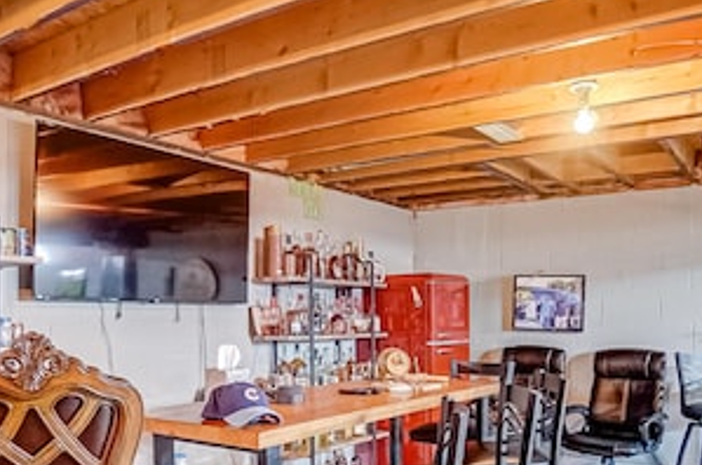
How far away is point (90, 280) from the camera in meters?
3.58

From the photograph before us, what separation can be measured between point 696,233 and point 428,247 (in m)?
2.19

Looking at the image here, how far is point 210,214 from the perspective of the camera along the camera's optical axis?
14.4 ft

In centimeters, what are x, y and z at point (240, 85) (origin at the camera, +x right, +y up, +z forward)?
(-56, 72, 372)

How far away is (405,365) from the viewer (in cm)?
327

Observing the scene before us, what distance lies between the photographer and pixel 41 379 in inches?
61.3

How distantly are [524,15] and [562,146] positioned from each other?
1.67 m

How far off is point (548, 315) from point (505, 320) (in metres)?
0.37

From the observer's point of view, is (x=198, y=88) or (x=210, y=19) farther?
(x=198, y=88)

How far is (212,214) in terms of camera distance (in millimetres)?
4399

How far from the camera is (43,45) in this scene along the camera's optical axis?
10.8ft

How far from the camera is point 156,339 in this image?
4.09 metres

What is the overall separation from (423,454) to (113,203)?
3074 millimetres

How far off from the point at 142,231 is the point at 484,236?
11.2 ft

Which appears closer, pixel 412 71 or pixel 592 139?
pixel 412 71

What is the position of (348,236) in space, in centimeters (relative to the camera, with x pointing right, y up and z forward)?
(-3, -5, 598)

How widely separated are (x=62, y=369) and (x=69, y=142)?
2223mm

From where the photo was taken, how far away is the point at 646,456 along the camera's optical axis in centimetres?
553

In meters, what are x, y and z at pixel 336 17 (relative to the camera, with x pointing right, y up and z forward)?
(-0.06, 0.79, 2.85)

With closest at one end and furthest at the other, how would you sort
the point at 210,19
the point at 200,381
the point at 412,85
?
the point at 210,19, the point at 412,85, the point at 200,381

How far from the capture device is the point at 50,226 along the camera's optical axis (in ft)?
11.2

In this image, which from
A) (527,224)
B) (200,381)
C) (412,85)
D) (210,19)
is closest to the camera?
(210,19)

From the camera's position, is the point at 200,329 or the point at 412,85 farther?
the point at 200,329
